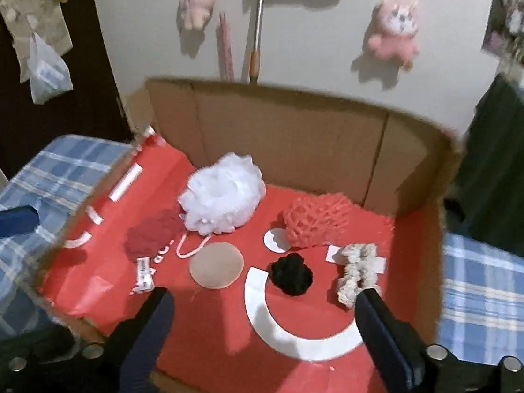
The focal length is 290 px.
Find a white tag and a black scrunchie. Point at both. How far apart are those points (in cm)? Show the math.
White tag: at (144, 275), depth ≈ 27.7 cm
Black scrunchie: at (291, 275), depth ≈ 25.7 cm
Difference across the image ≈ 14.8 cm
Depth difference = 27.7 - 25.7 = 2.0 cm
Distance = sqrt(difference across the image^2 + depth difference^2) = sqrt(14.8^2 + 2.0^2) = 14.9 cm
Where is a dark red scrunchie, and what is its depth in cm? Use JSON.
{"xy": [154, 233], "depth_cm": 29.5}
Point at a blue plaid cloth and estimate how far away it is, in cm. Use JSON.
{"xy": [498, 306], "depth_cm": 24.5}
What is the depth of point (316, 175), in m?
0.331
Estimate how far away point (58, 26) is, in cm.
86.8
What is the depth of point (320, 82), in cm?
107.2
